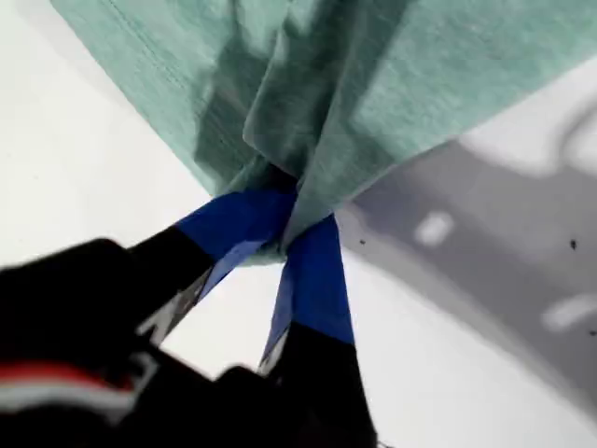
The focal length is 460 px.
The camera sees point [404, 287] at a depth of 11.9 cm.
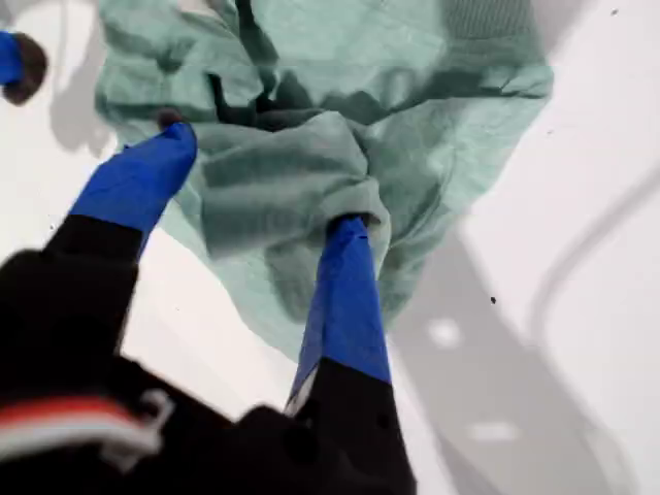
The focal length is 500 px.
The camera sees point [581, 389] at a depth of 19.2 cm.
